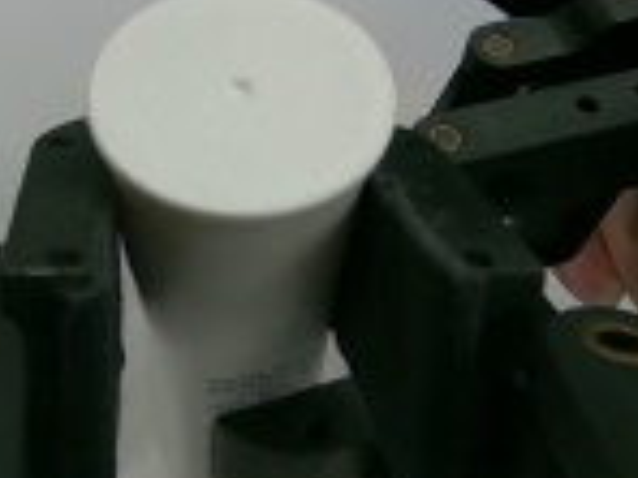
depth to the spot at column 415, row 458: 0.09 meters
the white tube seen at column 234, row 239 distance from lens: 0.08 meters
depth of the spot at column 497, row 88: 0.16 meters
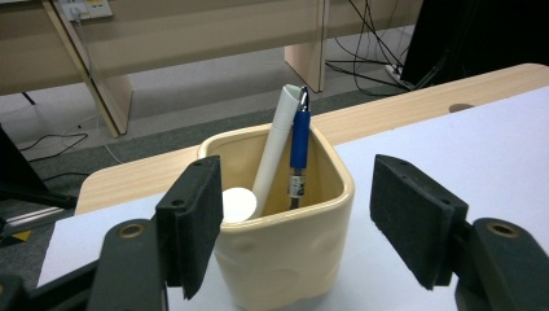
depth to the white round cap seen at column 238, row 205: 0.17 meters
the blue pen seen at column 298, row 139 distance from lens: 0.19 meters
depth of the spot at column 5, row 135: 0.99 meters
